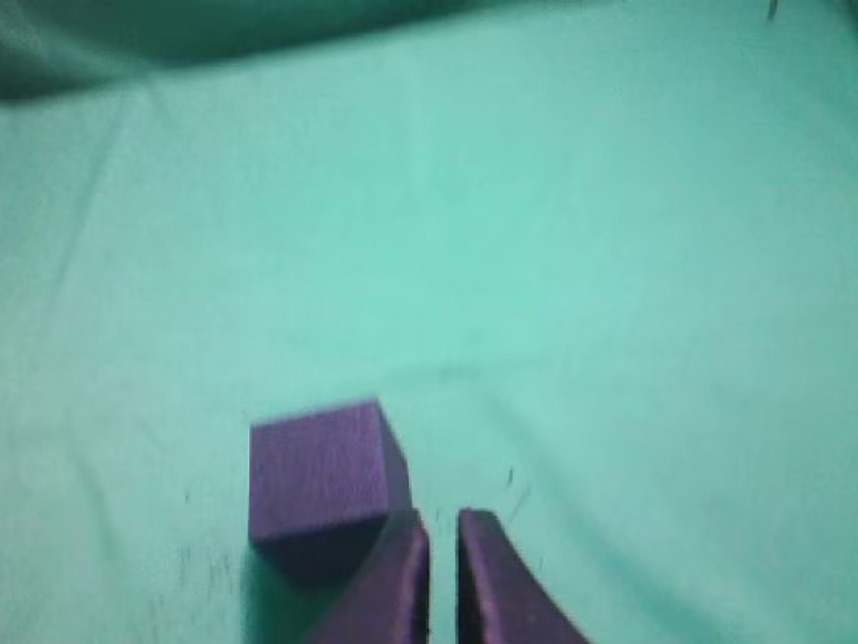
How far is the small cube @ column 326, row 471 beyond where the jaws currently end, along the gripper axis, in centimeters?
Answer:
15.6 centimeters or so.
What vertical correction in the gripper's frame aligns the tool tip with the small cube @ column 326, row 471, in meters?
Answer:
It's 0.098 meters down.
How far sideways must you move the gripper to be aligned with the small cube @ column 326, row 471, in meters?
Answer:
0.041 meters left.
